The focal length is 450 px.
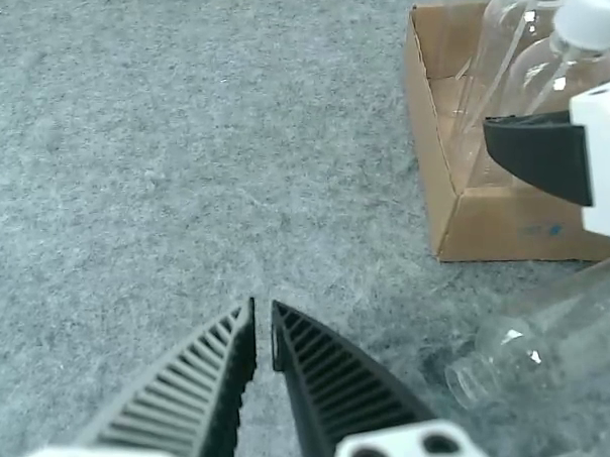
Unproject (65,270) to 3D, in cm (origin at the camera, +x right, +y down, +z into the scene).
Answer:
(-13.1, 2.3, 25.1)

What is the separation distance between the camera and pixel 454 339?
0.21 meters

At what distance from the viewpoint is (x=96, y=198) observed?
27.7 centimetres

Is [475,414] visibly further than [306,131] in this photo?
No

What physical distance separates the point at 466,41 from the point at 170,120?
0.659 ft

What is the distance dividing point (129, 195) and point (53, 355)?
99 millimetres

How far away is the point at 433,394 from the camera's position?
7.91 inches

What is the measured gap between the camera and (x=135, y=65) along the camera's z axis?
34.3 cm

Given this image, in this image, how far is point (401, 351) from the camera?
0.698 ft

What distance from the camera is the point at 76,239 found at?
262 mm

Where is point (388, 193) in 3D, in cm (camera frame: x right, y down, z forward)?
(4.8, -2.0, 26.3)

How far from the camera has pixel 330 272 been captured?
0.24 meters

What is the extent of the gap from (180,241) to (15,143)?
0.15 meters

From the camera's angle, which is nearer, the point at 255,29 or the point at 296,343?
the point at 296,343

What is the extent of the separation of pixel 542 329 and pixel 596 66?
10.5 centimetres

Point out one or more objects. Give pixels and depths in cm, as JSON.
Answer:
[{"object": "box", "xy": [459, 207], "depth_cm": 19.7}]

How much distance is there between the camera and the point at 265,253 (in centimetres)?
24.6

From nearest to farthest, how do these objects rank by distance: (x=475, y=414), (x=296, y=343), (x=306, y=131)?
(x=296, y=343) → (x=475, y=414) → (x=306, y=131)
